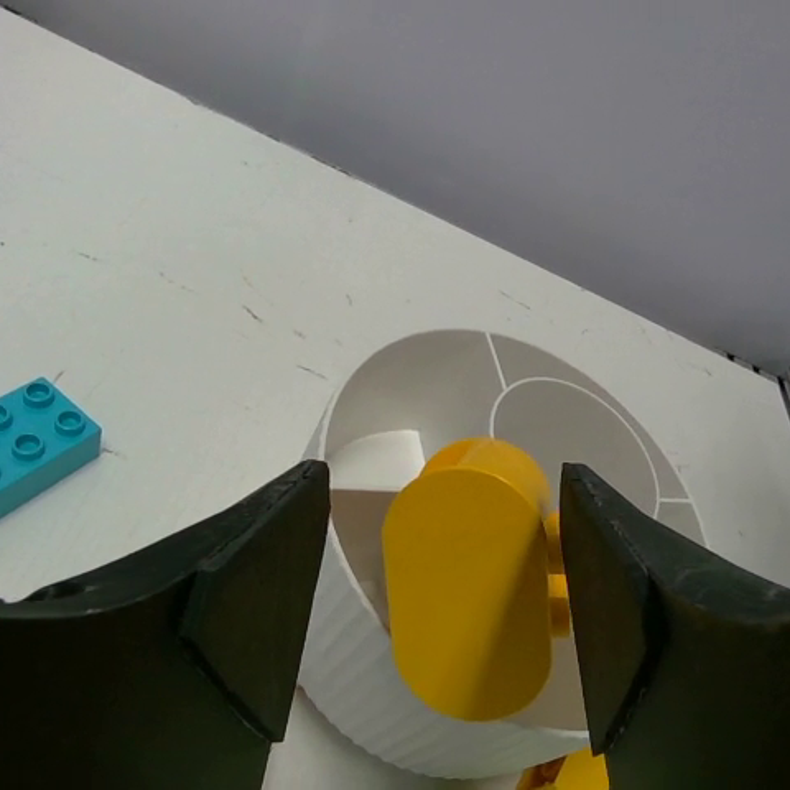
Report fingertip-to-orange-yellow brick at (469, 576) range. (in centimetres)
Roughly 2.4 cm.
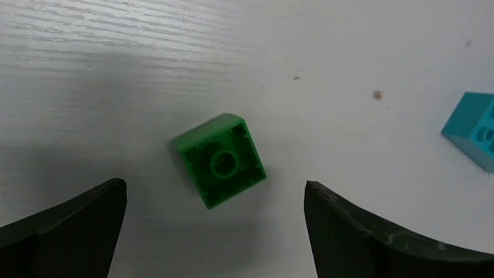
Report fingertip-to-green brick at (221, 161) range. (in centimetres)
Roughly 1.2 cm.
